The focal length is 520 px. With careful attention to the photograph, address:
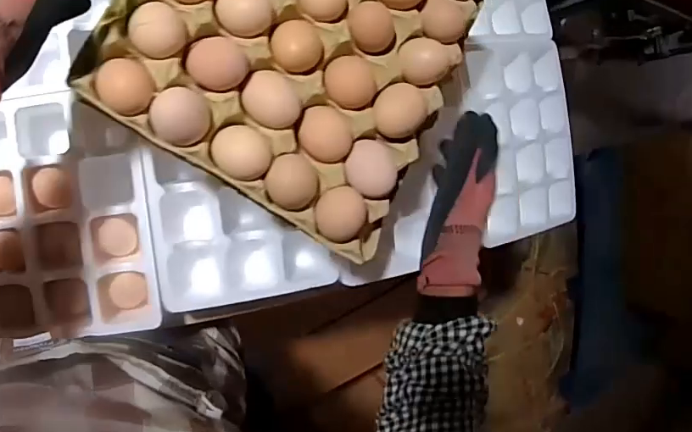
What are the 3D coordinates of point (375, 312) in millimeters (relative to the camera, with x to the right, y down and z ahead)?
(72, 210, 1143)

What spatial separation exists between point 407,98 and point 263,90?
11.8cm

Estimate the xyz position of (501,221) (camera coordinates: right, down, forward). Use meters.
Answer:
(0.197, 0.010, 0.633)

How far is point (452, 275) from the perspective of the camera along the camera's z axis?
415mm

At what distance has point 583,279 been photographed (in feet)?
5.510

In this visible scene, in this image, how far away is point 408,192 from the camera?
577 mm

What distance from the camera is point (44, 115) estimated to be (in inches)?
17.95

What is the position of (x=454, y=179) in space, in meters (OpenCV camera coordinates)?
(0.089, -0.027, 0.412)

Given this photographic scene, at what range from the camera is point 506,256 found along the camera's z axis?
160.7 cm

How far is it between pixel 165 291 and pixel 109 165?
136 millimetres

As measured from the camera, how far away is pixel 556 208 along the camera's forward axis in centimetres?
66.3

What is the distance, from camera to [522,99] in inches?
25.01

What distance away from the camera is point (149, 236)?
466mm

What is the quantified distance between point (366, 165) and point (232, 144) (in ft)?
0.348

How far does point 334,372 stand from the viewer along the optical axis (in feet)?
3.705
